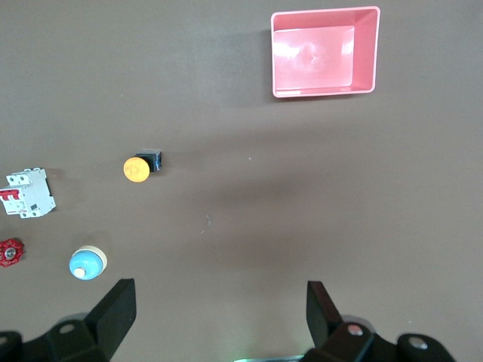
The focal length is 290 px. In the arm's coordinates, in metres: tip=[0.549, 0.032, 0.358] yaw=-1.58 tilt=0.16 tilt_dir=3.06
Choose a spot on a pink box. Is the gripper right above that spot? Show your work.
Pink box: pixel (324, 49)
Going straight down, the gripper lands at: (237, 159)
Error right in the image ≈ 0.139 m
Error up in the image ≈ 0.179 m
Image right, in the arm's axes = (cos(yaw), sin(yaw)) = (cos(-1.58), sin(-1.58)) = (-0.009, -1.000)
Image up, in the arm's axes = (-sin(yaw), cos(yaw)) = (1.000, -0.009)
Move = error right × image right + error up × image up = 0.139 × (-0.009, -1.000) + 0.179 × (1.000, -0.009) = (0.178, -0.141) m
Target = tip + move = (0.549, 0.032) + (0.178, -0.141) = (0.727, -0.109) m
Length of the move = √(0.178² + (-0.141)²) = 0.227 m
Lined up (within 0.02 m)? 0.227 ≥ 0.02, so no
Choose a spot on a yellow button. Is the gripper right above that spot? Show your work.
Yellow button: pixel (136, 167)
Going straight down, the gripper lands at: (237, 159)
Error right in the image ≈ -0.151 m
Error up in the image ≈ 0.005 m (measured parallel to the ground, though from here the point appears below the landing spot)
Image right, in the arm's axes = (cos(yaw), sin(yaw)) = (cos(-1.58), sin(-1.58)) = (-0.009, -1.000)
Image up, in the arm's axes = (-sin(yaw), cos(yaw)) = (1.000, -0.009)
Move = error right × image right + error up × image up = -0.151 × (-0.009, -1.000) + 0.005 × (1.000, -0.009) = (0.006, 0.151) m
Target = tip + move = (0.549, 0.032) + (0.006, 0.151) = (0.555, 0.183) m
Length of the move = √(0.006² + 0.151²) = 0.151 m
Lined up (within 0.02 m)? 0.151 ≥ 0.02, so no
